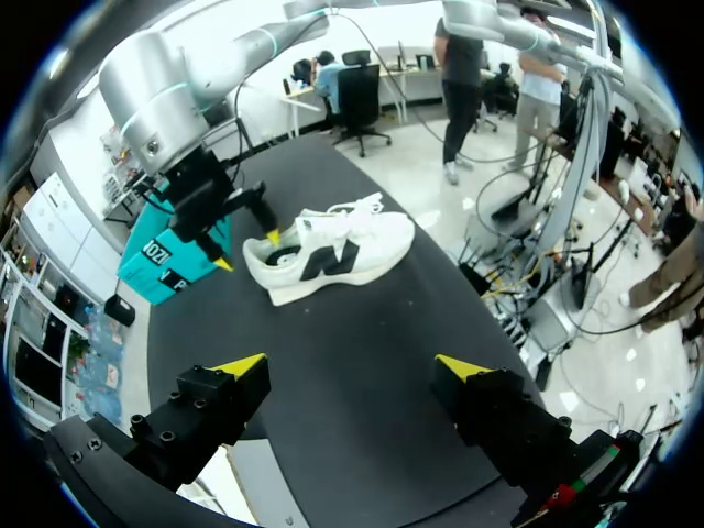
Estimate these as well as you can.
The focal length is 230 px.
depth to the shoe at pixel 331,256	35.3 cm
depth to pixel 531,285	88.0 cm
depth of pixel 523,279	87.1 cm
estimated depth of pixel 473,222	102.2 cm
